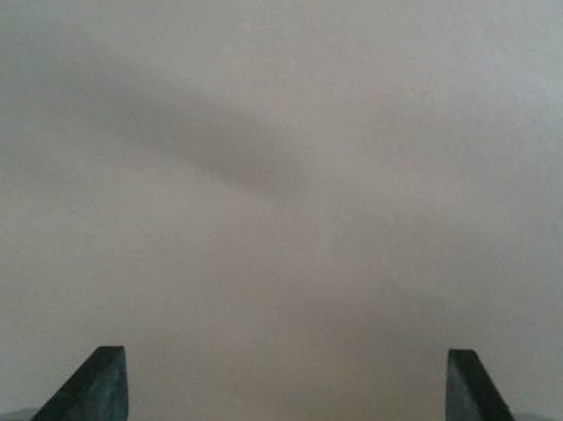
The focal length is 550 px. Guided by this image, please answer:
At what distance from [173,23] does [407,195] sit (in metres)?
0.146

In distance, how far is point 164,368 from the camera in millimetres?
335

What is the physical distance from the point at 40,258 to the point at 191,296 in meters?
0.086

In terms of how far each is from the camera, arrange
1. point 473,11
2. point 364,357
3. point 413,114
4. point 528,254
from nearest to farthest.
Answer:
point 473,11, point 413,114, point 528,254, point 364,357

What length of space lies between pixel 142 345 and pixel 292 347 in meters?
0.088

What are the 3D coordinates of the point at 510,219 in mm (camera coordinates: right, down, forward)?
(122, 5, 282)

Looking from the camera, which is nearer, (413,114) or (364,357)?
(413,114)

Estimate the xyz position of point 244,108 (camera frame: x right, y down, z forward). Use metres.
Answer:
(-0.018, -0.051, 0.272)

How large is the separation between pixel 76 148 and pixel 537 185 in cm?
24.0

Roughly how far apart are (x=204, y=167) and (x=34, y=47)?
10.1cm

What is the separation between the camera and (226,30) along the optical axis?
10.17 inches

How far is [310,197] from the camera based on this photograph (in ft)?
0.941

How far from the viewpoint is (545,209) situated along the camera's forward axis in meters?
0.279

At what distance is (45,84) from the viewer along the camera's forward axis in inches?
10.86

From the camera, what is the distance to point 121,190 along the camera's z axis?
0.294 m

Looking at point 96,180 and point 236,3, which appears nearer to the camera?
point 236,3

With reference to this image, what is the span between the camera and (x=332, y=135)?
273 millimetres

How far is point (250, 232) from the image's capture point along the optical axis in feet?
0.975

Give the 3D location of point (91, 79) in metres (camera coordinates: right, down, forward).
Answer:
(-0.094, -0.066, 0.273)

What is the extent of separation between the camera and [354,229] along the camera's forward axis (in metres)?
0.292

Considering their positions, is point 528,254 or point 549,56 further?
point 528,254

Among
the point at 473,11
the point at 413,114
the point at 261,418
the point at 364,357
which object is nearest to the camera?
the point at 473,11

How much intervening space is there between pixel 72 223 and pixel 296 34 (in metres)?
0.158
